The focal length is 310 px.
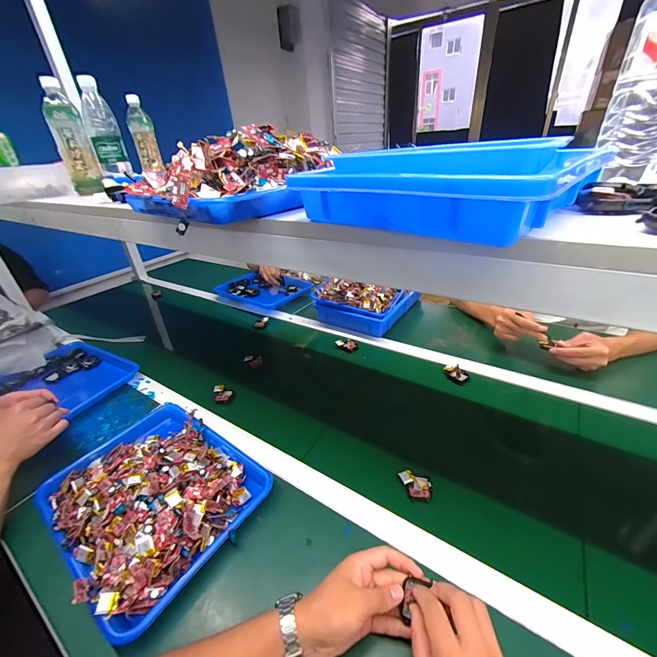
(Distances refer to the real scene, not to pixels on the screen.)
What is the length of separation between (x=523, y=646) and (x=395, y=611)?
0.14 metres

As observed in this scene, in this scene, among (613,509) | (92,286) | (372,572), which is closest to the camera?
(372,572)

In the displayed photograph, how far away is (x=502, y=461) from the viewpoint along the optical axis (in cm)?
87.1

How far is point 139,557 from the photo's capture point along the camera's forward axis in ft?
1.32

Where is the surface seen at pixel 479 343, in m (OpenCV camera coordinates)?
(0.399, 0.040, 0.828)

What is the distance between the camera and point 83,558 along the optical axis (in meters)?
0.41

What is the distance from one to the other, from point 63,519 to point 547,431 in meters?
1.02

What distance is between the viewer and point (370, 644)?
0.34 metres

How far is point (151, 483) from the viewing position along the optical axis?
0.46 metres

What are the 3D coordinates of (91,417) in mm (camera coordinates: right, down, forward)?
(-514, 192, 677)

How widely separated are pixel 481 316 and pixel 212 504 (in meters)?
0.80

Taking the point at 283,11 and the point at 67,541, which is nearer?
the point at 67,541

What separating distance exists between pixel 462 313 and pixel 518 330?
0.24 meters

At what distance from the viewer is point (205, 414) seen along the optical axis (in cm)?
62.7

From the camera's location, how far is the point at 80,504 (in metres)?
0.47

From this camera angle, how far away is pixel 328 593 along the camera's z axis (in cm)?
33.7

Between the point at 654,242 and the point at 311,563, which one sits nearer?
the point at 654,242

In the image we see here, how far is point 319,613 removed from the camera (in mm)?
321

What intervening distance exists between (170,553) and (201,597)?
0.07 metres

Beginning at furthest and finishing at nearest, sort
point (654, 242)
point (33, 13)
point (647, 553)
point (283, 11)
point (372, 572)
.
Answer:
1. point (283, 11)
2. point (33, 13)
3. point (647, 553)
4. point (372, 572)
5. point (654, 242)

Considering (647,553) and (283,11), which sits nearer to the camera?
(647,553)

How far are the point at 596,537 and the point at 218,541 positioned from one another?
876mm

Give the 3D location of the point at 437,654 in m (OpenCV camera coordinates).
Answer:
(0.094, 0.280, 0.269)
